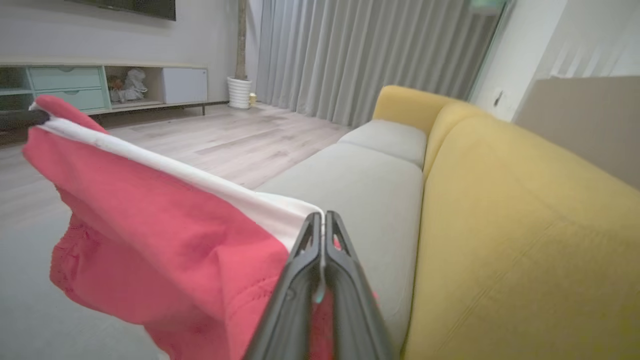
How far from the camera would you say the surface at (201, 86) is, in m? Format: JSON

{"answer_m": 2.53}

How far from the camera would you say the surface at (366, 205) is, in m? Format: JSON

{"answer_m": 0.81}

How far from the camera would you say the surface at (306, 42) is, in m? Format: JSON

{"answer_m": 3.39}

How far from the camera would you say the surface at (398, 24) is, in m? Format: JSON

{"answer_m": 2.94}

How far from the camera would you say the surface at (298, 29) is, in m? Format: JSON

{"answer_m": 3.36}

How far from the camera would you say the surface at (221, 30) is, in m? Format: JSON

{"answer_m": 2.91}

